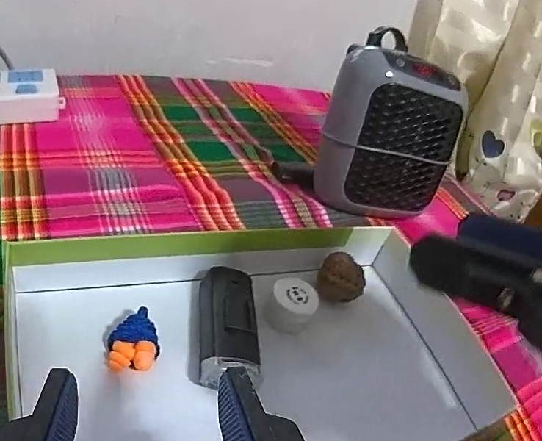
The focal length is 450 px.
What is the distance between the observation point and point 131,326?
7.53 inches

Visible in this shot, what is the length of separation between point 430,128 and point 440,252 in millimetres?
216

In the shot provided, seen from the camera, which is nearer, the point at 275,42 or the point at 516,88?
the point at 275,42

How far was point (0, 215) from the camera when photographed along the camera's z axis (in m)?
0.245

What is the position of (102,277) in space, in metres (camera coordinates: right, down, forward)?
(-0.086, 0.029, 0.220)

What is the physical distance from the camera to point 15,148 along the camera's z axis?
12.20 inches

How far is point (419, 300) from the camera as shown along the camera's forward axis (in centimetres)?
28.0

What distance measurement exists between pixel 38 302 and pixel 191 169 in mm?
175

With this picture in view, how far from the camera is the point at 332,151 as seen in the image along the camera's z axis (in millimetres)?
335

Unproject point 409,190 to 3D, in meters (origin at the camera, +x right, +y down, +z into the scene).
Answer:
(0.114, -0.025, 0.357)

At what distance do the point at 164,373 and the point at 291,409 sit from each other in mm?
64

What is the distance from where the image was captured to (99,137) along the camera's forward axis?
35.7 cm

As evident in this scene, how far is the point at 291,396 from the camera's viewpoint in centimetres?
21.2

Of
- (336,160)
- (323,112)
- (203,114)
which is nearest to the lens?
(336,160)

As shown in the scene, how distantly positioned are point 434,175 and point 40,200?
0.987 ft

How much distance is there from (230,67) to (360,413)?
50.9cm

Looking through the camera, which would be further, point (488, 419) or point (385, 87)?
point (385, 87)

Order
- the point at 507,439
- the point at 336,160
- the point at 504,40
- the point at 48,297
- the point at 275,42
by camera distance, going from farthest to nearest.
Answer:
the point at 504,40, the point at 275,42, the point at 336,160, the point at 507,439, the point at 48,297

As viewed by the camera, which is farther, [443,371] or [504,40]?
[504,40]

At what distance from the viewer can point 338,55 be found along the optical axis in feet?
2.226

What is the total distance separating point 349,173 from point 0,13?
16.64 inches

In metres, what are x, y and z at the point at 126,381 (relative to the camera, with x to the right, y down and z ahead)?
(-0.063, 0.073, 0.187)

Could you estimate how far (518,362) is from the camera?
29.3cm
